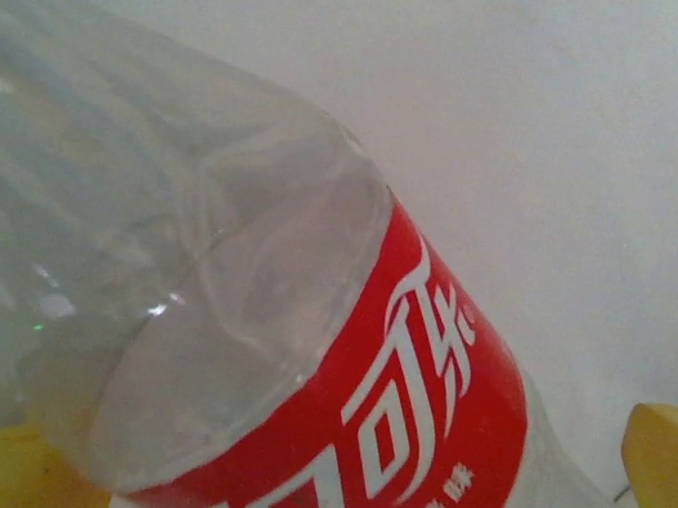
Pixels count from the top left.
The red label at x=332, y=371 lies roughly 4cm from the fingertips.
